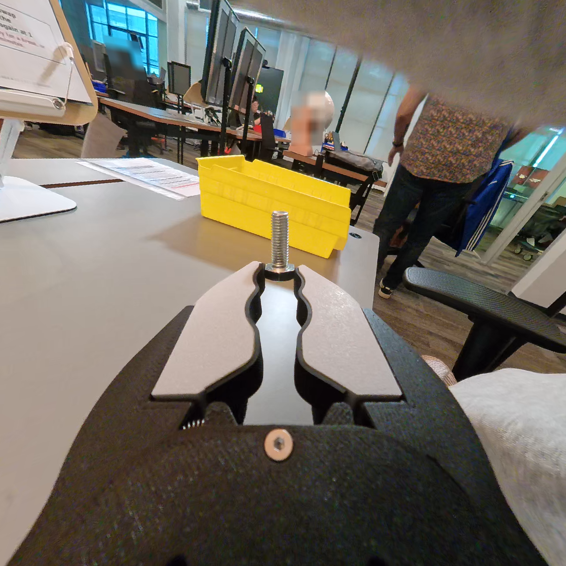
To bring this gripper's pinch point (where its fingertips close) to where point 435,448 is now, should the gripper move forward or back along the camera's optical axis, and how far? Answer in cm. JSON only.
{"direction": "back", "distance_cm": 9.1}

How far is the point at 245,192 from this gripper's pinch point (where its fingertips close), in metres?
0.32

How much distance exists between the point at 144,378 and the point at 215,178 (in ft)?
1.36

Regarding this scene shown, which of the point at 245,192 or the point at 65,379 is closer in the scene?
the point at 65,379

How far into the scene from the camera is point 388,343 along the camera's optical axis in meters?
0.08

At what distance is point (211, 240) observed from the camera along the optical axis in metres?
0.40

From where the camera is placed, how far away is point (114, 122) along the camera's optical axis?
248.1 cm

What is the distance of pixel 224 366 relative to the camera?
71 millimetres

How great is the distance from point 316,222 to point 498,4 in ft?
1.10

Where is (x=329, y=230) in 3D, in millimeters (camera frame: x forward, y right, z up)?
(415, 81, 93)

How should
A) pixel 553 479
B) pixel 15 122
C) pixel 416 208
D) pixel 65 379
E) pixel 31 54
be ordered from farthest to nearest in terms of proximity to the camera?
1. pixel 416 208
2. pixel 15 122
3. pixel 31 54
4. pixel 65 379
5. pixel 553 479

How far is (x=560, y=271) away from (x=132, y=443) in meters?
3.36

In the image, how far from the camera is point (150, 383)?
6.6 cm

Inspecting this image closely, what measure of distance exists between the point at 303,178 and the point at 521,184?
224.77 inches

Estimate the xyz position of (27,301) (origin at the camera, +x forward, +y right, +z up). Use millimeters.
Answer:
(217, -234, -17)

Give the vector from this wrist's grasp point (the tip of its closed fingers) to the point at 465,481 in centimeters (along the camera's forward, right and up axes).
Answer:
(-9.6, 3.8, -4.9)

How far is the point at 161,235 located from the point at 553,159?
615.1 centimetres

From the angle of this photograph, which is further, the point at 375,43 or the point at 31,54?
the point at 31,54

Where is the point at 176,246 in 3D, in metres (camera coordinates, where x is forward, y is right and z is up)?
(0.361, -0.162, 0.055)

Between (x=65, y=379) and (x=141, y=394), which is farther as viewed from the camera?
(x=65, y=379)

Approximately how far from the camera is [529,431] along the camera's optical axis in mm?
154

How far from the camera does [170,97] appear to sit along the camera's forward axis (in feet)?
13.12

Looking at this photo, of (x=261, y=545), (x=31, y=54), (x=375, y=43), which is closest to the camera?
(x=261, y=545)

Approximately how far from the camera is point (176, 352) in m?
0.07

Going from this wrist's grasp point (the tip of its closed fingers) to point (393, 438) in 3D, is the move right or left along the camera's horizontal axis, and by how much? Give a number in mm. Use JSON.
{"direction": "right", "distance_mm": 25}

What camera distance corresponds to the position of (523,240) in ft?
14.13

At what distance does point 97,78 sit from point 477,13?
5523 mm
